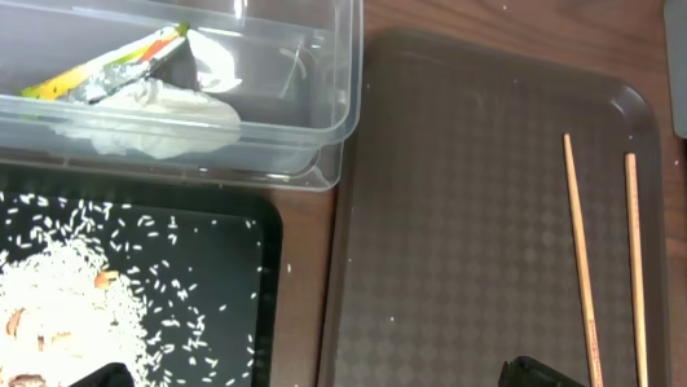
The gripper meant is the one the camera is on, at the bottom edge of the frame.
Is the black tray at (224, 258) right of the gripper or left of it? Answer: Left
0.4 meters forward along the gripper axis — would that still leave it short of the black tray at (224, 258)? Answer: No
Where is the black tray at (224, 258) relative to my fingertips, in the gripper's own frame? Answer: Left by 0.067 meters, down by 0.082 meters and forward by 0.202 meters
